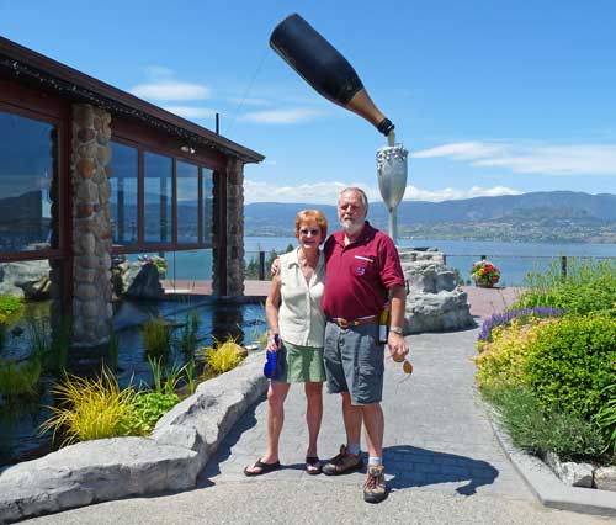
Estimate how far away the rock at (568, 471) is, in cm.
334.8
